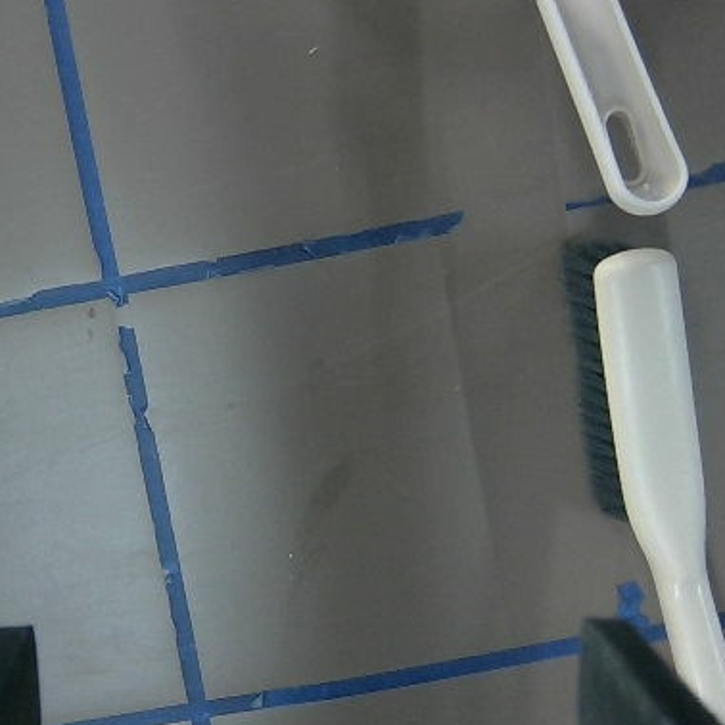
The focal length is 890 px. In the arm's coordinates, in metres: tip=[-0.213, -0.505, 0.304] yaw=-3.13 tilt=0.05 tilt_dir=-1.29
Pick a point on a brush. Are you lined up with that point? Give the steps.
Brush: pixel (639, 403)
Spot straight below the gripper: (269, 396)
Gap right in the picture: about 0.170 m
Gap up in the picture: about 0.002 m
Picture right, in the arm's axes = (cos(yaw), sin(yaw)) = (cos(-3.13), sin(-3.13)) = (-1.000, -0.012)
Picture up, in the arm's axes = (-sin(yaw), cos(yaw)) = (0.012, -1.000)
Move = gap right * picture right + gap up * picture up = 0.170 * (-1.000, -0.012) + 0.002 * (0.012, -1.000) = (-0.170, -0.004) m
Target = tip + move = (-0.213, -0.505) + (-0.170, -0.004) = (-0.383, -0.509) m
Distance to move = sqrt((-0.170)^2 + (-0.004)^2) = 0.170 m
Lined up (within 0.02 m)? 0.170 >= 0.02, so no
